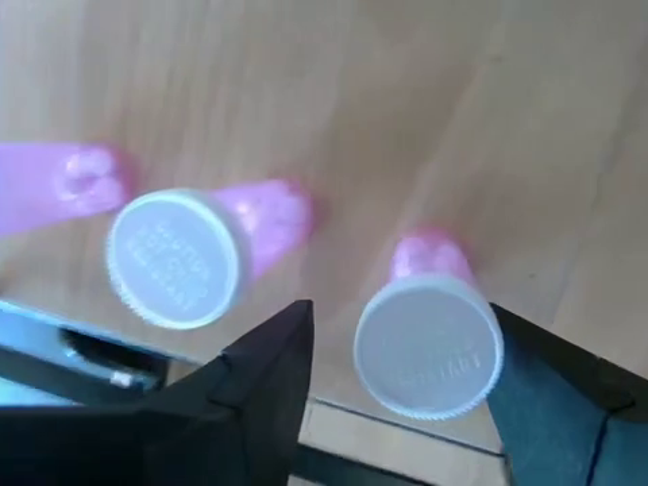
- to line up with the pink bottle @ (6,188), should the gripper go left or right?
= left
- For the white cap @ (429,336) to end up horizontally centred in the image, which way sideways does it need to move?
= left
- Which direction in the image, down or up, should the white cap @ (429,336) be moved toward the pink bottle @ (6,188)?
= up
